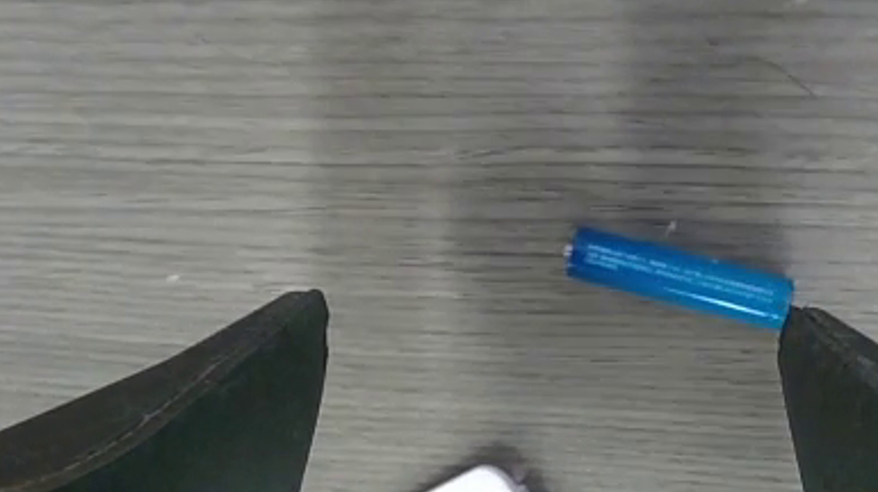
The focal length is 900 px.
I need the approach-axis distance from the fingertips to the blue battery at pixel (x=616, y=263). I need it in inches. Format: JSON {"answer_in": 0.8}
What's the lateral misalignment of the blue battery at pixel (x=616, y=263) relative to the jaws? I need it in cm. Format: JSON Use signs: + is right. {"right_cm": 1.2}
